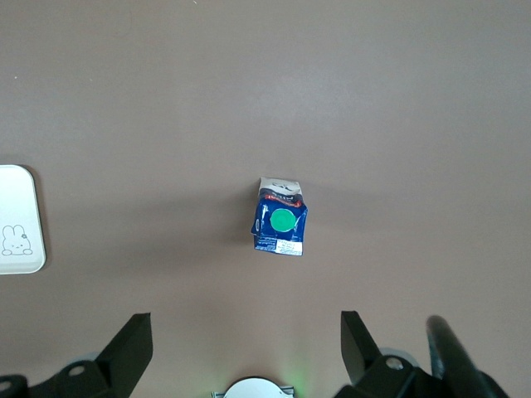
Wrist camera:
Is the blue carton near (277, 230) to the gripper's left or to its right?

right

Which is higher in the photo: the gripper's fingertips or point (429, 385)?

the gripper's fingertips

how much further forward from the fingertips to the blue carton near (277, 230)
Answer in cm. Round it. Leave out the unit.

28

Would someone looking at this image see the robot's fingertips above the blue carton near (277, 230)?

no

